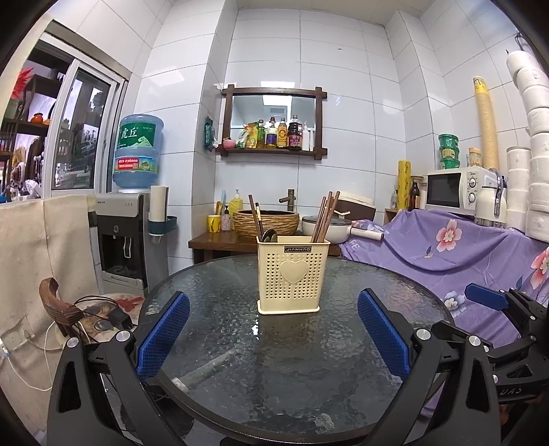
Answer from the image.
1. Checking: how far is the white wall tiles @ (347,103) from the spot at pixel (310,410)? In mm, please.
Straight line: 1761 millimeters.
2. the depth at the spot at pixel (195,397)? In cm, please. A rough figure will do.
Looks like 19 centimeters.
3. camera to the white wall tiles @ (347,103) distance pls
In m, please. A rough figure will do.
Somewhere near 1.35 meters.
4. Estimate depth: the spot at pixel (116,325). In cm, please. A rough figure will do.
The camera is 40 centimeters from the spot at pixel (116,325).
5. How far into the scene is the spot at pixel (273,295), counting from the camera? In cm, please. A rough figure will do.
It's roughly 42 centimeters from the lens.
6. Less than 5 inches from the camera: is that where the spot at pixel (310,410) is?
No
